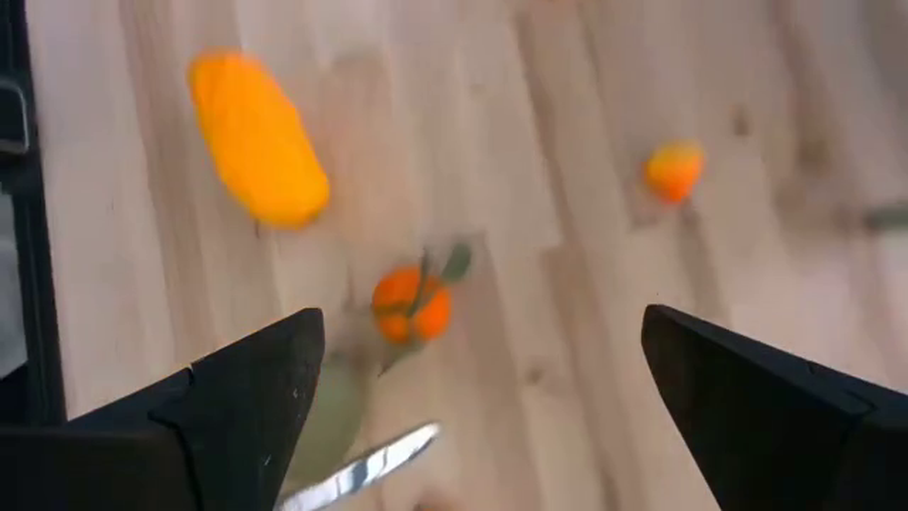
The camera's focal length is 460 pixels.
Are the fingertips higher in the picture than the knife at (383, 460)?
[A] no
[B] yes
B
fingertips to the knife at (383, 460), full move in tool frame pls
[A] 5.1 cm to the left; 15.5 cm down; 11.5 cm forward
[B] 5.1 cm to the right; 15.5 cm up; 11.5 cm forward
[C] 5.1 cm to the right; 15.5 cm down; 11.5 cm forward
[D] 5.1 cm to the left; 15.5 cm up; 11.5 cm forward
A
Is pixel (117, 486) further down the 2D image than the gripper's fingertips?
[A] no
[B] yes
B
